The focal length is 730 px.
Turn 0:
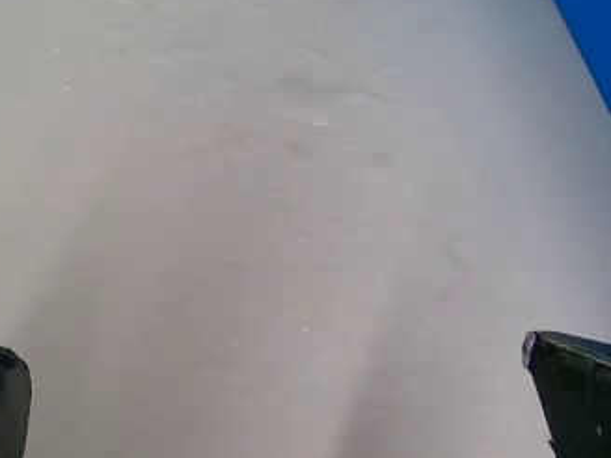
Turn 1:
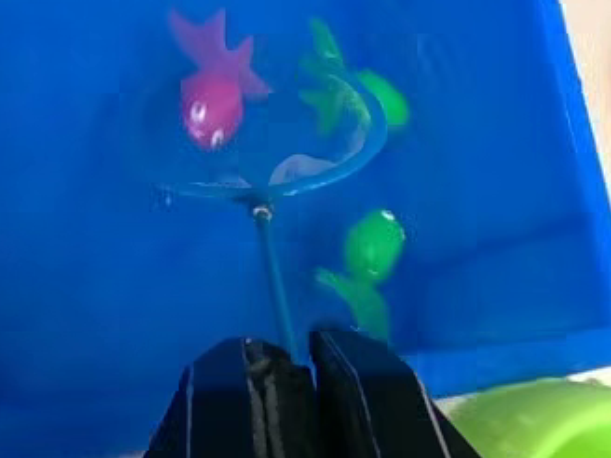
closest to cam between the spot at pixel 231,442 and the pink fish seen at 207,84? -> That's the spot at pixel 231,442.
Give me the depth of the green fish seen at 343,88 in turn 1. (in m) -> The depth is 0.231 meters.
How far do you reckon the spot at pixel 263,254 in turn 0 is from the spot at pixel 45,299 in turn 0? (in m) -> I'd say 0.057 meters.
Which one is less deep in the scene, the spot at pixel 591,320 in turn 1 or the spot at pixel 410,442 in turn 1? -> Going with the spot at pixel 410,442 in turn 1.
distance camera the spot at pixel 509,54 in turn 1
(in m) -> 0.230 meters, roughly.
